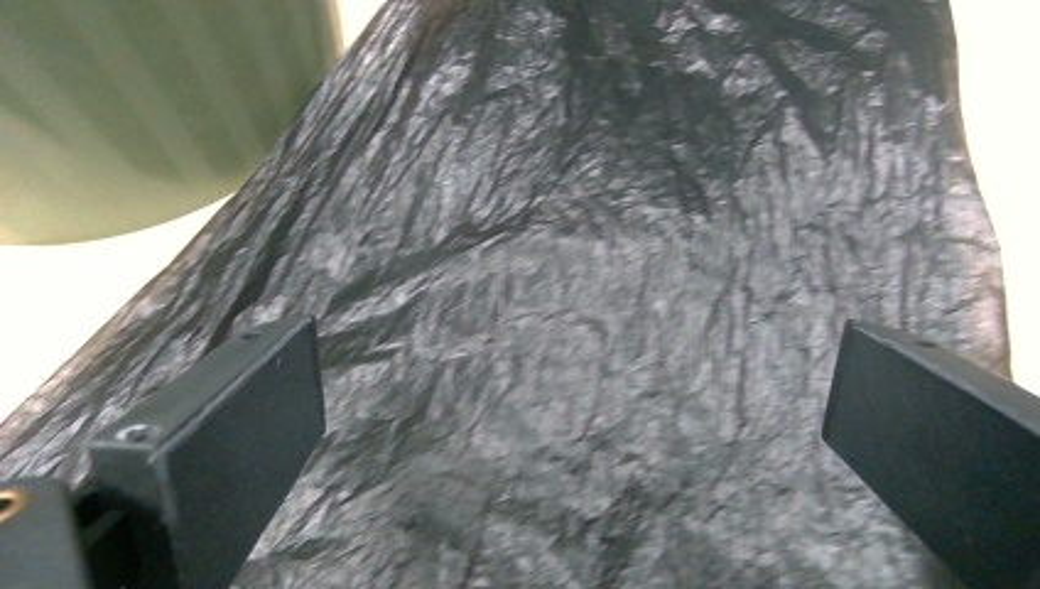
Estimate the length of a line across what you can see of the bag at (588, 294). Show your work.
Actual span: about 25.8 cm
Endpoints: (136, 294), (1001, 294)
Span in the image = 1001 - 136 = 865 px
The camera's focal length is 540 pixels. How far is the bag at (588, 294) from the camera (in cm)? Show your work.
Depth = focal length * actual span / span in the image = 540 * 25.8 / 865 = 16.1 cm
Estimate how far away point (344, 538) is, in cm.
12.9
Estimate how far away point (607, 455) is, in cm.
14.0
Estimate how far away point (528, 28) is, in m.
0.226
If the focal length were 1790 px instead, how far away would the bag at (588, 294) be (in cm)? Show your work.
Depth = focal length * actual span / span in the image = 1790 * 25.8 / 865 = 53.4 cm
